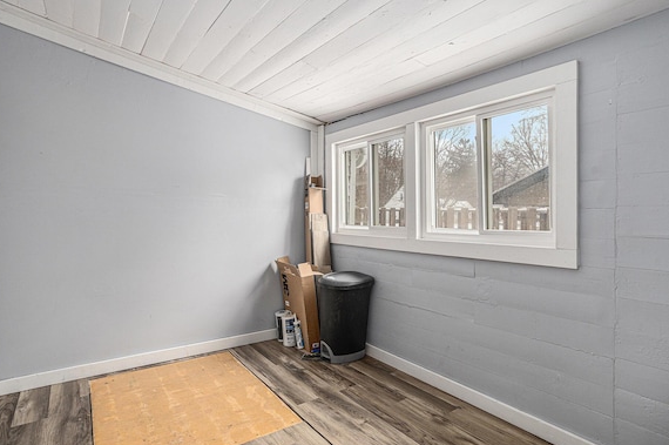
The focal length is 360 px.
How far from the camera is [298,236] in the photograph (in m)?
3.82

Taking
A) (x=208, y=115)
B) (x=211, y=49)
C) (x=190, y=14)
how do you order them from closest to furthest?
(x=190, y=14) → (x=211, y=49) → (x=208, y=115)

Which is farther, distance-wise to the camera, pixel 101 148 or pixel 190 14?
pixel 101 148

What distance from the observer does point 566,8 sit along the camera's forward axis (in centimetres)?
169

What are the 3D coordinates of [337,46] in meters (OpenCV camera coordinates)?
(0.02, -1.13, 2.26)

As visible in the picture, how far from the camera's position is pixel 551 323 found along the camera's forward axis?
2.05 meters

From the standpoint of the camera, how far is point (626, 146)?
177 cm

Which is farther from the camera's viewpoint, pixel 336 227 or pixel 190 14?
pixel 336 227

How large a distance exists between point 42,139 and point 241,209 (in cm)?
160

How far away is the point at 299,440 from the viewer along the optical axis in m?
2.00

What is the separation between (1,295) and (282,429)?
211 centimetres

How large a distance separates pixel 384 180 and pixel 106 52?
8.28 feet

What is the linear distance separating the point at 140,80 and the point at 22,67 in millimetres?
755

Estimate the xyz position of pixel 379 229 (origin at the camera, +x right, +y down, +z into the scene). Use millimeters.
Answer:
(410, 61, 3325)

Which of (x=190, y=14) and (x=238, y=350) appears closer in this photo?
(x=190, y=14)

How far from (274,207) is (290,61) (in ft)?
4.96

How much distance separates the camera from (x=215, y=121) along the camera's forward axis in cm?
325

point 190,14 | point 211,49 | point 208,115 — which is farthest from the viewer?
point 208,115

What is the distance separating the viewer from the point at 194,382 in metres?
2.67

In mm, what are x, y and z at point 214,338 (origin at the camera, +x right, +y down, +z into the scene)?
(-1111, 1065, 3290)

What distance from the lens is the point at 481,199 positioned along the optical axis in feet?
8.12

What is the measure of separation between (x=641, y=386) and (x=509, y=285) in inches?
28.2

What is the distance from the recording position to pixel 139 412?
2.24m
